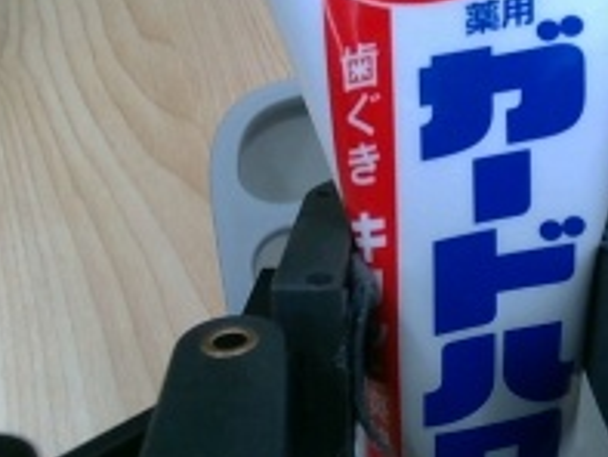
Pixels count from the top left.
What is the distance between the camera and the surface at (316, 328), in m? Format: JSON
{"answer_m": 0.073}
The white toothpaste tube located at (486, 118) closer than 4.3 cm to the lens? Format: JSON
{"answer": false}
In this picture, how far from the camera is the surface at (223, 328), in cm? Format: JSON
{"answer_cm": 7.2}
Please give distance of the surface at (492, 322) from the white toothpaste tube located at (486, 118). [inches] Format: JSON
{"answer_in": 1.0}
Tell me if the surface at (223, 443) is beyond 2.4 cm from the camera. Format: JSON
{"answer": true}
